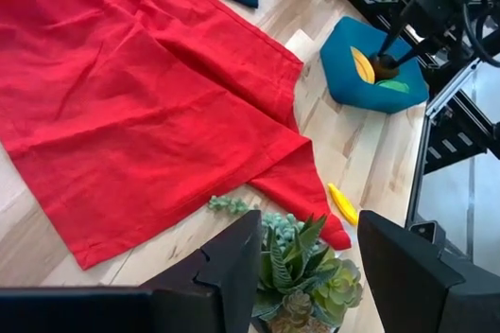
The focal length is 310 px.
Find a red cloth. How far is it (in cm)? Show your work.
Location: (139, 88)
Edge pixels: (2, 141), (293, 86)
Apparent size = sqrt((293 - 2)**2 + (141 - 86)**2) = 296 px
Physical size ~ 33.0 cm
Depth = focal length * physical size / apparent size = 310 * 33.0 / 296 = 34.6 cm
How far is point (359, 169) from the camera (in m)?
0.474
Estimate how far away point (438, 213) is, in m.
2.168
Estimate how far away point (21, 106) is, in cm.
25.9
